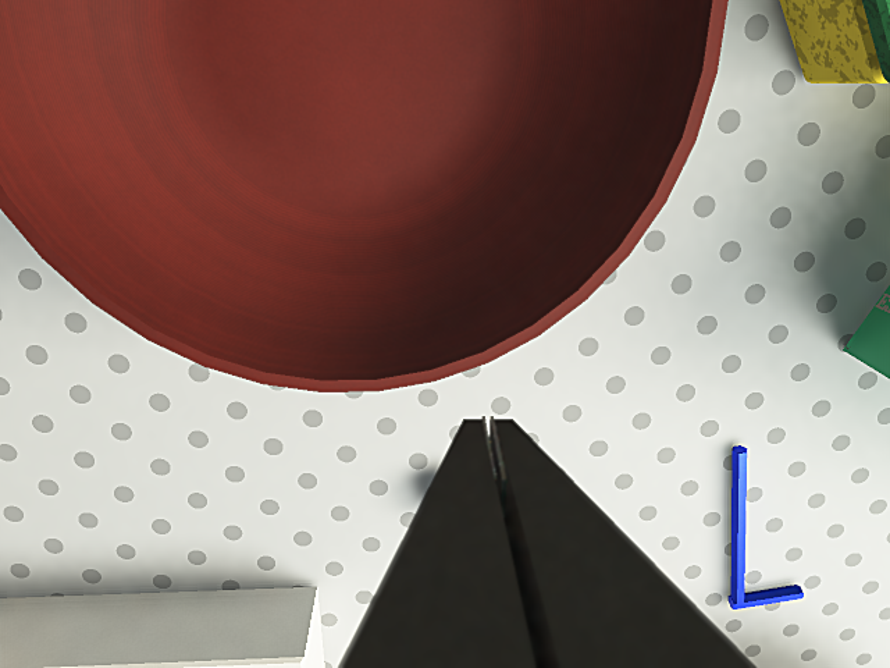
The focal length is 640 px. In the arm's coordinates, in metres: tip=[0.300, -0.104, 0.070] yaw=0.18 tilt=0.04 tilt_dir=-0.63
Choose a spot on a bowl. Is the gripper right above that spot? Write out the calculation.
Bowl: pixel (346, 169)
Where the gripper would land: (467, 349)
Gap right in the picture: about -0.028 m
Gap up in the picture: about 0.037 m
Picture right, in the arm's axes = (cos(yaw), sin(yaw)) = (cos(0.18), sin(0.18)) = (0.984, 0.179)
Picture up, in the arm's axes = (-sin(yaw), cos(yaw)) = (-0.179, 0.984)
Move = gap right * picture right + gap up * picture up = -0.028 * (0.984, 0.179) + 0.037 * (-0.179, 0.984) = (-0.034, 0.031) m
Target = tip + move = (0.300, -0.104) + (-0.034, 0.031) = (0.266, -0.073) m
Length of the move = sqrt((-0.034)^2 + 0.031^2) = 0.046 m
Lined up (within 0.02 m)? 0.046 >= 0.02, so no
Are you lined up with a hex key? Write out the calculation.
Hex key: pixel (739, 544)
Where the gripper would land: (467, 349)
Gap right in the picture: about 0.093 m
Gap up in the picture: about -0.081 m
Picture right, in the arm's axes = (cos(yaw), sin(yaw)) = (cos(0.18), sin(0.18)) = (0.984, 0.179)
Picture up, in the arm's axes = (-sin(yaw), cos(yaw)) = (-0.179, 0.984)
Move = gap right * picture right + gap up * picture up = 0.093 * (0.984, 0.179) + (-0.081) * (-0.179, 0.984) = (0.106, -0.063) m
Target = tip + move = (0.300, -0.104) + (0.106, -0.063) = (0.406, -0.167) m
Length of the move = sqrt(0.106^2 + (-0.063)^2) = 0.123 m
Lined up (within 0.02 m)? 0.123 >= 0.02, so no
